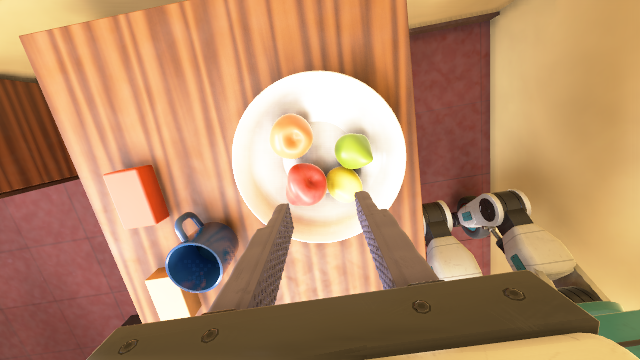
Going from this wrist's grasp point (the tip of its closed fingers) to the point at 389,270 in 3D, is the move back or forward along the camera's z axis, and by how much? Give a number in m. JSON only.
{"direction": "back", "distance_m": 0.108}

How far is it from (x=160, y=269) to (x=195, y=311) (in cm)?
10.6

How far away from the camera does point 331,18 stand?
14.44 inches

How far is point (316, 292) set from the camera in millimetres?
487

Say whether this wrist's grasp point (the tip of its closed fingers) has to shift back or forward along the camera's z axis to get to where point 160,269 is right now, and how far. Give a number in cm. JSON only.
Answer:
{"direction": "forward", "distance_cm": 26.0}

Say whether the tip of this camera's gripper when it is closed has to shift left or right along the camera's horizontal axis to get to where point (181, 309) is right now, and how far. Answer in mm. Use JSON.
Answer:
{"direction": "left", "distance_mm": 262}

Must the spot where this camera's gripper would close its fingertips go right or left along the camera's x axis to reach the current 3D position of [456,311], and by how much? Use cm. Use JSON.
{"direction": "right", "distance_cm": 3.1}

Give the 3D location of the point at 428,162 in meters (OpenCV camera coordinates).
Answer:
(0.551, -0.089, 1.227)

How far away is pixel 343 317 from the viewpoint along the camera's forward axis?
0.065 metres

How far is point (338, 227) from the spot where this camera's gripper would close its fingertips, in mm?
210

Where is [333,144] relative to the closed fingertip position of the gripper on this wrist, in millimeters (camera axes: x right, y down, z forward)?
(20, -86, 200)

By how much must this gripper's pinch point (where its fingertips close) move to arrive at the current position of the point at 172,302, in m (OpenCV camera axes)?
(-0.277, 0.201, 0.241)

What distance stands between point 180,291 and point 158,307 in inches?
2.29

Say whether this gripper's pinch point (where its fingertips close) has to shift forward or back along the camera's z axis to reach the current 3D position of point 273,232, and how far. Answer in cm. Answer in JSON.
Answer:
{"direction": "back", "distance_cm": 5.4}

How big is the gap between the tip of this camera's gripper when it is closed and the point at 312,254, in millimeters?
285

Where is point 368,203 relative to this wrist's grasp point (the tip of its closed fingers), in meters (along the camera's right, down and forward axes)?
(0.031, -0.010, -0.036)

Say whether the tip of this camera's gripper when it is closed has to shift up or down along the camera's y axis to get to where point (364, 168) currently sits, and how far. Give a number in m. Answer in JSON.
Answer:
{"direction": "up", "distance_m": 0.046}

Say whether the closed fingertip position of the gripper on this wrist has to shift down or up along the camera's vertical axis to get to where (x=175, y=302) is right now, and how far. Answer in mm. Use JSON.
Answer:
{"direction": "down", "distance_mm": 201}

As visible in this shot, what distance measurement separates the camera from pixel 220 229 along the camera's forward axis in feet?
1.398
